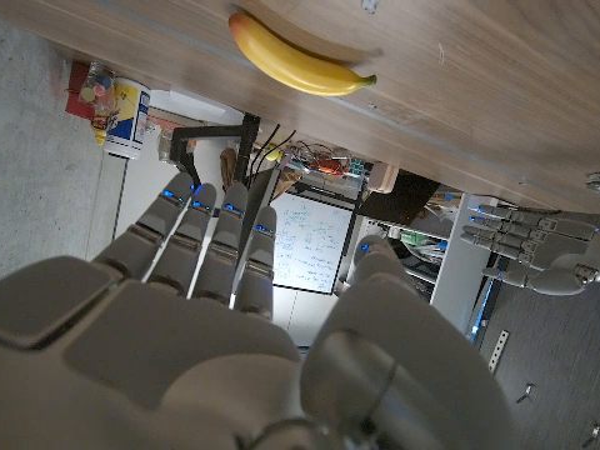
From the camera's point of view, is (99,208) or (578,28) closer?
(578,28)

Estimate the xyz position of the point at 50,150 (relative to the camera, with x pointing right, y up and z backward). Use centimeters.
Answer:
(-75.8, 21.0, -75.0)

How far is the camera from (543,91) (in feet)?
1.16

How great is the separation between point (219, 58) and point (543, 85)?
16.16 inches

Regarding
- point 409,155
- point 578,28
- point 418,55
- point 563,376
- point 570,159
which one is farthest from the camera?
point 563,376

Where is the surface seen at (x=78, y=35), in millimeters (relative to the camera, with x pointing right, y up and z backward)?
(-399, 315, -454)

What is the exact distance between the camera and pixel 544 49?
0.29 m

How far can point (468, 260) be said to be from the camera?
2192 millimetres

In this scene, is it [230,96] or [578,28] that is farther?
[230,96]

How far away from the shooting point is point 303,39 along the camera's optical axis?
34.0 cm

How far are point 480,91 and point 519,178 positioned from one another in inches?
17.14

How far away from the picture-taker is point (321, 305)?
3.03m

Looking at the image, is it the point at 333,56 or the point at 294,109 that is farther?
the point at 294,109

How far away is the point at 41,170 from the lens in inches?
28.42

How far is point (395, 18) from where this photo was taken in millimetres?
279

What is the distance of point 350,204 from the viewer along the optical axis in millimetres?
2708

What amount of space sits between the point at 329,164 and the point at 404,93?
0.75 metres

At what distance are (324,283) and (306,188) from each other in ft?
2.79

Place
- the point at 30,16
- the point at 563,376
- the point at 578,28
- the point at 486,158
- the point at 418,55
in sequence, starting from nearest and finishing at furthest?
the point at 578,28 → the point at 418,55 → the point at 30,16 → the point at 486,158 → the point at 563,376

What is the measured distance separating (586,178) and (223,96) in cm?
73.7

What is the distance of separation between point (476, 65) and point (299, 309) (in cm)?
277.2

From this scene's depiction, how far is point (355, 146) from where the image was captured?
769 millimetres

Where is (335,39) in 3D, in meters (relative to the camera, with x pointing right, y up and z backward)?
(0.038, 0.195, -0.328)
